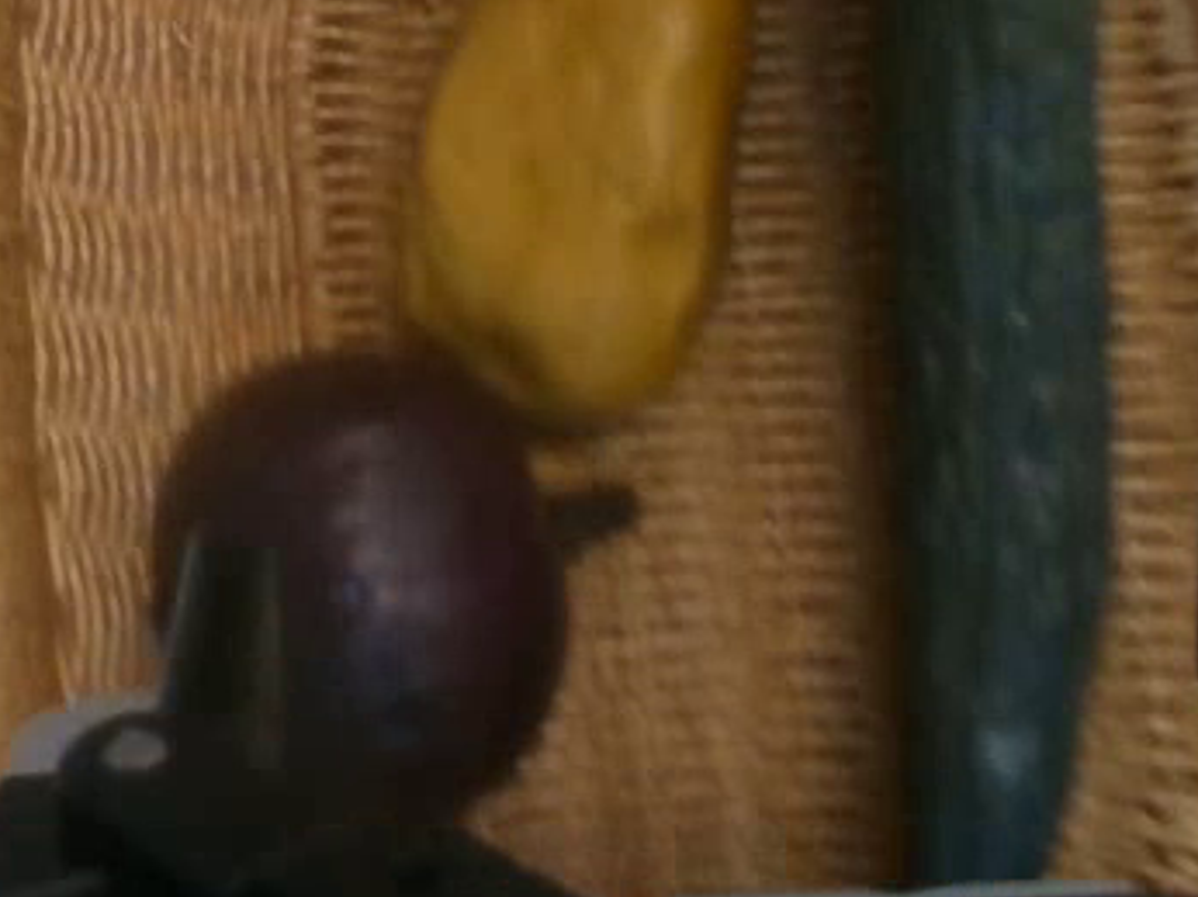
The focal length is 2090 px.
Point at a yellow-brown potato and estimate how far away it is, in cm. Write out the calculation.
Pixel: (569, 195)
Edge pixels: (424, 141), (726, 175)
Size in the image = √((726 − 424)² + (175 − 141)²) = 304 px
True size ≈ 5.1 cm
Depth = focal length × true size / size in the image = 2090 × 5.1 / 304 = 35.1 cm
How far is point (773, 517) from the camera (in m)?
0.375
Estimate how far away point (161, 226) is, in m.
0.407
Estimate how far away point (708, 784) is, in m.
0.373
